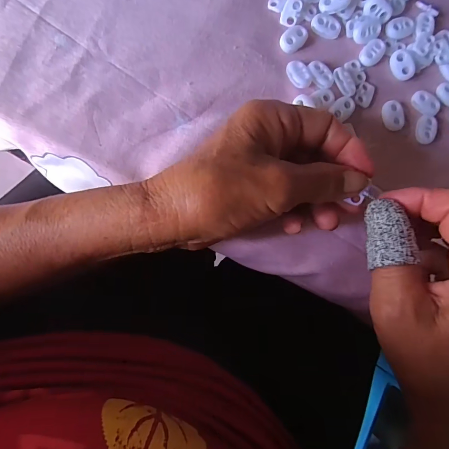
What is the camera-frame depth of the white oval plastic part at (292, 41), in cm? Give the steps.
Opposite edges: (282, 50), (305, 28)
Real size across the view ~ 2.3 cm
Size in pixels = sqrt((305 - 282)**2 + (50 - 28)**2) = 32 px
Focal length ~ 330 px
Depth = focal length * real size / size in pixels = 330 * 2.3 / 32 = 23.7 cm
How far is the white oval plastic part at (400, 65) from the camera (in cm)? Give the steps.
Opposite edges: (402, 49), (402, 81)
Real size across the view ~ 2.4 cm
Size in pixels = 81 - 49 = 32 px
Depth = focal length * real size / size in pixels = 330 * 2.4 / 32 = 24.8 cm
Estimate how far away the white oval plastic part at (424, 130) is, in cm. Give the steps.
Opposite edges: (426, 115), (426, 144)
Real size across the view ~ 2.2 cm
Size in pixels = 144 - 115 = 29 px
Depth = focal length * real size / size in pixels = 330 * 2.2 / 29 = 25.0 cm
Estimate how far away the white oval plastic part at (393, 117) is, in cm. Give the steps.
Opposite edges: (393, 100), (393, 131)
Real size across the view ~ 2.4 cm
Size in pixels = 131 - 100 = 31 px
Depth = focal length * real size / size in pixels = 330 * 2.4 / 31 = 25.5 cm
